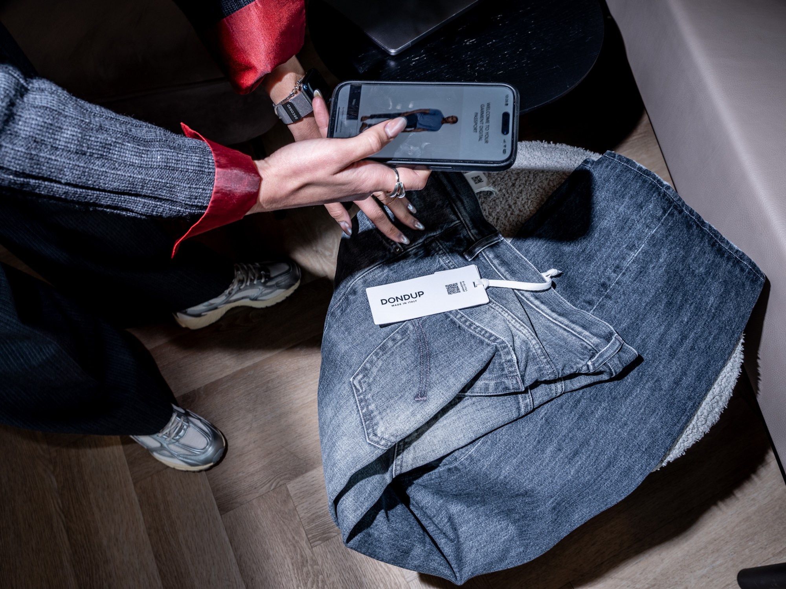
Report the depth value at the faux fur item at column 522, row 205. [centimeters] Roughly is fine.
64 centimeters.
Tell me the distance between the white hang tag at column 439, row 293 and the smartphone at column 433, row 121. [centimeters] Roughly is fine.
16 centimeters.
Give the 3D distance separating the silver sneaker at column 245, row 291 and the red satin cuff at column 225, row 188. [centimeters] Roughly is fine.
40 centimeters.
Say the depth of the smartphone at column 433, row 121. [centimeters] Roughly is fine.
54 centimeters.
